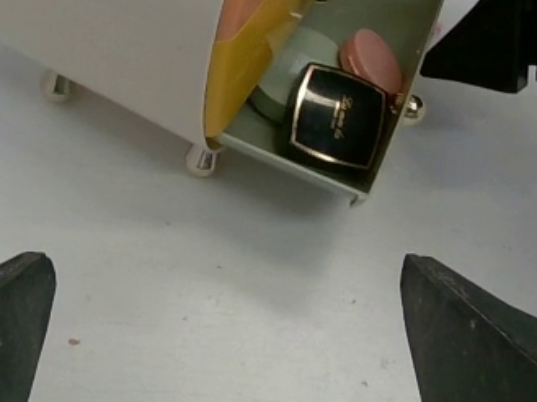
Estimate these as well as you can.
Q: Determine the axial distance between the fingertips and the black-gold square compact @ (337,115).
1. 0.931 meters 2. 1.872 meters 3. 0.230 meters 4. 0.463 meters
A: 3.
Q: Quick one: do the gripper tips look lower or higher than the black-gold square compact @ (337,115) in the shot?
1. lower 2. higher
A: 1.
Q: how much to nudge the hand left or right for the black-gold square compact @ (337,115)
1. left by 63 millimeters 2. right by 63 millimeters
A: 2.
